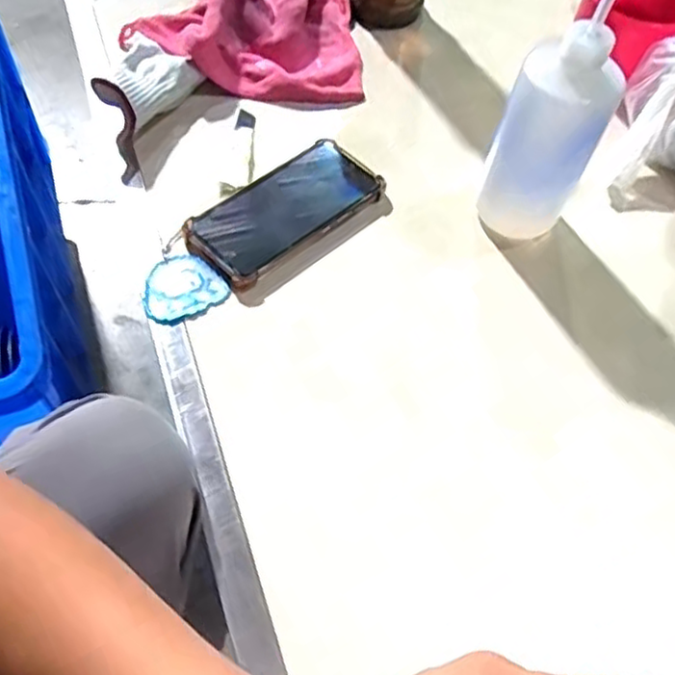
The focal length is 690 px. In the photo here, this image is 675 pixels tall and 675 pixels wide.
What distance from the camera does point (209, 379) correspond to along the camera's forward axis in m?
0.478

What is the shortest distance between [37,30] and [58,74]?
0.276 metres

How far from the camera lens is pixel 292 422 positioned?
47.4cm

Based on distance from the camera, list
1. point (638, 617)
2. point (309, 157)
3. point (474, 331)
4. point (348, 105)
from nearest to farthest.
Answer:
1. point (638, 617)
2. point (474, 331)
3. point (309, 157)
4. point (348, 105)

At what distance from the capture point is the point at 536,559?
436mm

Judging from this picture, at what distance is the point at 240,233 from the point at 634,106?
1.250ft

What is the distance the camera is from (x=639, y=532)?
444 millimetres

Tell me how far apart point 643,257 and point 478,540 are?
28.9 cm

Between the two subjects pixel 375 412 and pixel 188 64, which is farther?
pixel 188 64

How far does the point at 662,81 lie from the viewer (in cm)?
62.2

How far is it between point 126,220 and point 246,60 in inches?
24.25

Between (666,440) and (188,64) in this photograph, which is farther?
(188,64)

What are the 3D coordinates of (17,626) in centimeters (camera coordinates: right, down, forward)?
(-12.2, 11.0, 25.4)

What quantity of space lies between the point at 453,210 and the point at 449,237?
3.1cm

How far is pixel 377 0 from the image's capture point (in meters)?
0.734

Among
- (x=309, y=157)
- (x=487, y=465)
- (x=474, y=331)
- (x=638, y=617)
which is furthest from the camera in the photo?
(x=309, y=157)

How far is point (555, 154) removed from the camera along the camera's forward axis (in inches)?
19.81

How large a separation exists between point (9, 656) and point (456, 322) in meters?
0.367

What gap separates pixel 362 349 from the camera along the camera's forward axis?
0.506 m

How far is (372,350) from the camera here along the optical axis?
1.663 ft

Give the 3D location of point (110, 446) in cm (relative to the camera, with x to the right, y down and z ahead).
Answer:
(-13.0, 6.2, 38.8)

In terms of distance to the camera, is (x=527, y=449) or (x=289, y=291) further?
(x=289, y=291)

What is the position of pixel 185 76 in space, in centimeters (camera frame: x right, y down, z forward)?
(-13.5, -23.1, 61.6)
